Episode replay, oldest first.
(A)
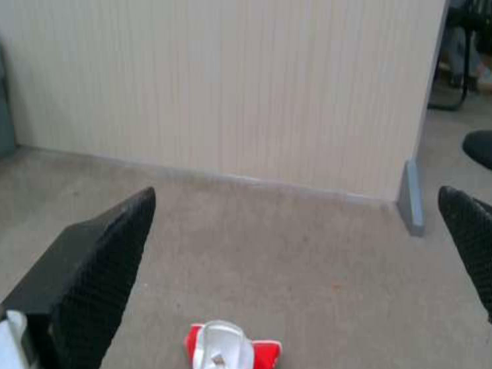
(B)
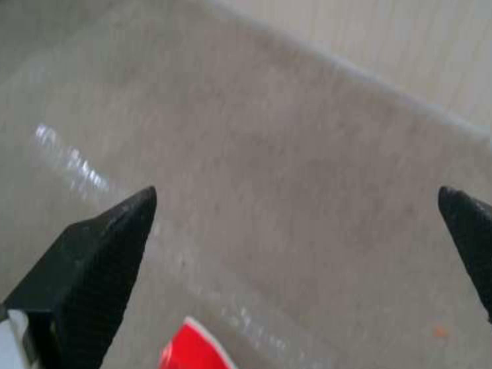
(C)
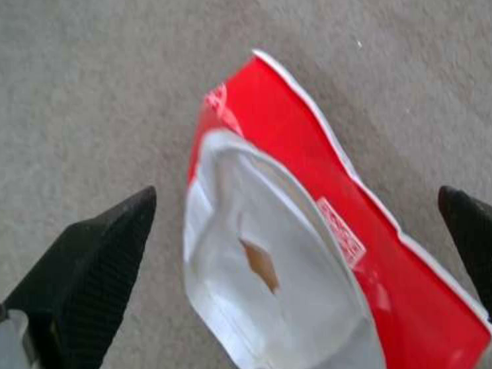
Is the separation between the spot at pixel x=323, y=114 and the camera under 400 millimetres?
Yes.
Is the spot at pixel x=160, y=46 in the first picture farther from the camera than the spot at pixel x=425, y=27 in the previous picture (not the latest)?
Yes.
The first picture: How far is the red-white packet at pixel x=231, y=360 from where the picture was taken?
Roughly 476 millimetres.
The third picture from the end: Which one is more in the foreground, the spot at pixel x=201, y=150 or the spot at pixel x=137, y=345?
The spot at pixel x=137, y=345.
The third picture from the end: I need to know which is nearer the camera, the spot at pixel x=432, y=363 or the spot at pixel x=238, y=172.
The spot at pixel x=432, y=363.
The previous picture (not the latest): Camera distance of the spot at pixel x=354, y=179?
Roughly 533 millimetres.
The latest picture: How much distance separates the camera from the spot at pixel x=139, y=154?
Roughly 192 millimetres.
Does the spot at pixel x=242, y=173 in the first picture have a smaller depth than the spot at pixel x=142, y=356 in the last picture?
No.
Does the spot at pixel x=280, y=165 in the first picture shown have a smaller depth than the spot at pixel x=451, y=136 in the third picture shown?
No.
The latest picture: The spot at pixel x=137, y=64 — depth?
Roughly 205 millimetres.
